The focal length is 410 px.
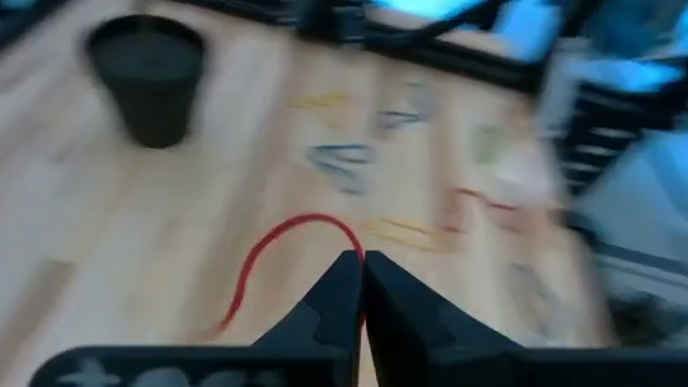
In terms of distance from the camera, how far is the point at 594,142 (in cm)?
76.4

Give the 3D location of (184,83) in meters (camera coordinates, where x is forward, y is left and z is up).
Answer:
(0.375, 0.149, 0.103)

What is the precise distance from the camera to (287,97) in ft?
1.80

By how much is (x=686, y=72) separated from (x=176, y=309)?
0.87 m

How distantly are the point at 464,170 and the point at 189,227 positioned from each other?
0.34 meters

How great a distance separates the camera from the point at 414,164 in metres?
0.52

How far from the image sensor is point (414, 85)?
0.65m

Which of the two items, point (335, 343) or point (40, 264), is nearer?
point (335, 343)

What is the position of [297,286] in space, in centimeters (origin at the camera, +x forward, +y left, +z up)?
(36.8, 4.3, -8.5)

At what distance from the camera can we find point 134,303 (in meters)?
0.32

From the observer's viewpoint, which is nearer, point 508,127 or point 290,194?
point 290,194

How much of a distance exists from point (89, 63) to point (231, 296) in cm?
24.6

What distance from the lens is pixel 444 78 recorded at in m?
0.68

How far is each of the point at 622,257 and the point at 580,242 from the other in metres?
0.06

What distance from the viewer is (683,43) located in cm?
71.7

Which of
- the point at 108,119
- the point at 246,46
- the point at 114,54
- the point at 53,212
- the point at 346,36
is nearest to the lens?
the point at 53,212

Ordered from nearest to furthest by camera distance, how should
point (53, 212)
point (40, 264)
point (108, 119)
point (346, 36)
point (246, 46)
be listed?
point (40, 264), point (53, 212), point (108, 119), point (246, 46), point (346, 36)

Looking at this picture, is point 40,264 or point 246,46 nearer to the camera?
point 40,264

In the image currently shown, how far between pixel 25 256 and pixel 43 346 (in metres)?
0.08

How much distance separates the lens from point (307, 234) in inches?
16.05

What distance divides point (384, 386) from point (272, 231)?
314mm

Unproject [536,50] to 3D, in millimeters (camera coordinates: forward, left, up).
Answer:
(675, -315, 234)

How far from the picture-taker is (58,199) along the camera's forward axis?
36.4 cm
